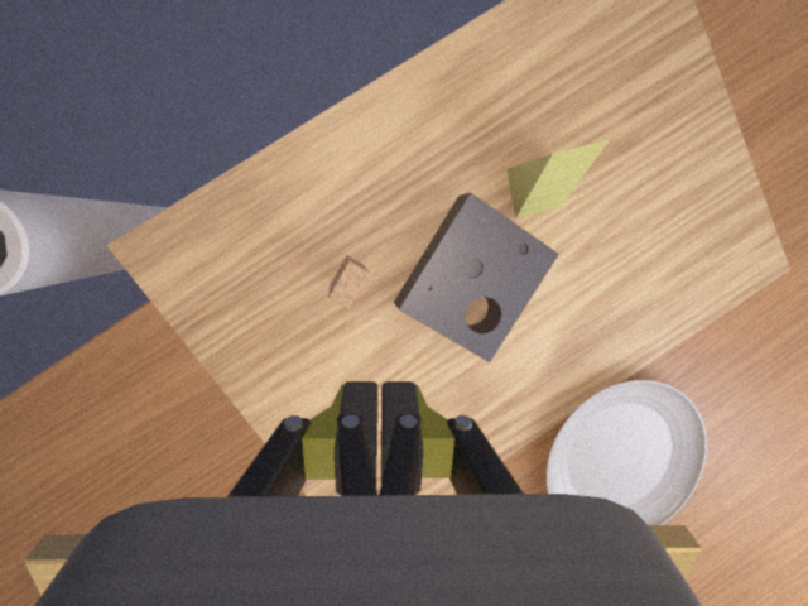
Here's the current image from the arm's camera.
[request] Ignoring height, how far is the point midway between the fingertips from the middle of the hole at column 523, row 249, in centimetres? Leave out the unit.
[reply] 16.1
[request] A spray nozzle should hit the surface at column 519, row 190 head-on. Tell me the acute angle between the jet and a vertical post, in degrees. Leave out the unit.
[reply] 90
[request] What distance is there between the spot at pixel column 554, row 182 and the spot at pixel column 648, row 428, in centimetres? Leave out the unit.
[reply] 31.6
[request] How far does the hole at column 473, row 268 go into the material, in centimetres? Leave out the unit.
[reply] 0.4
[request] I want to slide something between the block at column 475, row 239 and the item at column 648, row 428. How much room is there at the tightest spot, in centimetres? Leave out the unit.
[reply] 12.3
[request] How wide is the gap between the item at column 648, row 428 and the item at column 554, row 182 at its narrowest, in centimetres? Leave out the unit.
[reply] 20.0
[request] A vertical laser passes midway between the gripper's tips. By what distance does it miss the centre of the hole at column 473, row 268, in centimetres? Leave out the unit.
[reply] 11.2
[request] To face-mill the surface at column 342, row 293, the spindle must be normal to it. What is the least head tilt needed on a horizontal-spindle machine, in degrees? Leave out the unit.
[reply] 90
